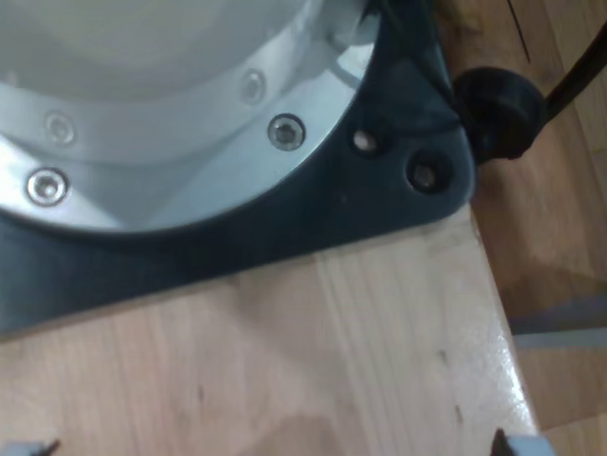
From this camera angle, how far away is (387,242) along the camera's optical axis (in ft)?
0.621

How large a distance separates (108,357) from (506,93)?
116 mm

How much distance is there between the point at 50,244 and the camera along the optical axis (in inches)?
6.43

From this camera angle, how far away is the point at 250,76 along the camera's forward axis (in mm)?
110

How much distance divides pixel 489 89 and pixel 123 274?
0.329 feet

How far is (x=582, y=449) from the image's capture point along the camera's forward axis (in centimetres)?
91.7

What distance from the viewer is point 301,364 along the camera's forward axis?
18.2 centimetres

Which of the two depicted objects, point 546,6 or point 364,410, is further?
point 546,6

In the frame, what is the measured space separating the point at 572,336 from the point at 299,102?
459mm

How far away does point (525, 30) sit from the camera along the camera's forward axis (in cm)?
101.6

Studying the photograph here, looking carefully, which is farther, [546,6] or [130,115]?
[546,6]

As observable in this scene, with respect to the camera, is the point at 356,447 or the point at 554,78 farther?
the point at 554,78

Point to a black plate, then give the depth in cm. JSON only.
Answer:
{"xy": [302, 214], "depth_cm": 16.9}

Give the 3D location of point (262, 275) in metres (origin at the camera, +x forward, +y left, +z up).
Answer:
(0.184, 0.010, -0.012)

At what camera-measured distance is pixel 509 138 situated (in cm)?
19.3

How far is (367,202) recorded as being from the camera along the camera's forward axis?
185 millimetres

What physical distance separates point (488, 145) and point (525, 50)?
88.2 centimetres

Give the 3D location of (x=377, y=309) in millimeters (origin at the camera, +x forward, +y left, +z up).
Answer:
(187, -18, -20)
